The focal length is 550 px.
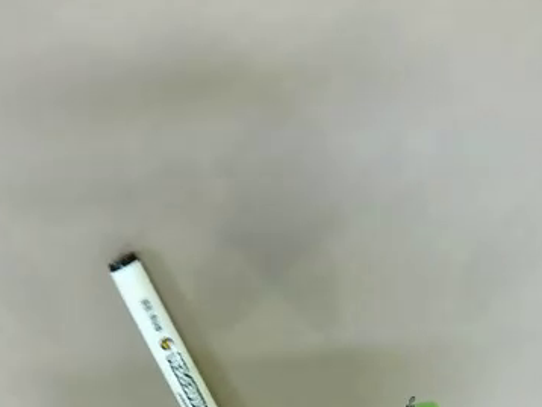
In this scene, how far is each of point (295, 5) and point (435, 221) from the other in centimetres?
8.1

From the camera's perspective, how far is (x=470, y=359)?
18.1cm

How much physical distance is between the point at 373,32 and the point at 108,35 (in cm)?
8.2

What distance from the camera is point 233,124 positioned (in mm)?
167

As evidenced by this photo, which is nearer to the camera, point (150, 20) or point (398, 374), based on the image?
point (150, 20)

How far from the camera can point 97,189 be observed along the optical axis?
0.553ft

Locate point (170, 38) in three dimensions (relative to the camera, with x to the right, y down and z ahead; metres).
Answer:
(-0.030, -0.051, 0.162)

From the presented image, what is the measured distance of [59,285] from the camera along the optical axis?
0.17 m

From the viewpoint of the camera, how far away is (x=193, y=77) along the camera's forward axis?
0.16m

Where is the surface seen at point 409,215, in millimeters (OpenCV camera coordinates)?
(45, 3, 172)

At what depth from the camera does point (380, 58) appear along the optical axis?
16.4 centimetres

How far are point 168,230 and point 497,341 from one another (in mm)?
121

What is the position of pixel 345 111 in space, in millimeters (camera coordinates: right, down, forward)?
(23, -29, 167)

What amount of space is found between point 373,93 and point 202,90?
0.05 metres

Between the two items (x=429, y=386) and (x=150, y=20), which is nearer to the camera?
(x=150, y=20)

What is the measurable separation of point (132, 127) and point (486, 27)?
118 mm

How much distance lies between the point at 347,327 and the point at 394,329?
0.054 feet

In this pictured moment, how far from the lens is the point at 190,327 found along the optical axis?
6.95 inches

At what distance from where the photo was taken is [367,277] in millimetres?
175

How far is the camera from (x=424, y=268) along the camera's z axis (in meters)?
0.17
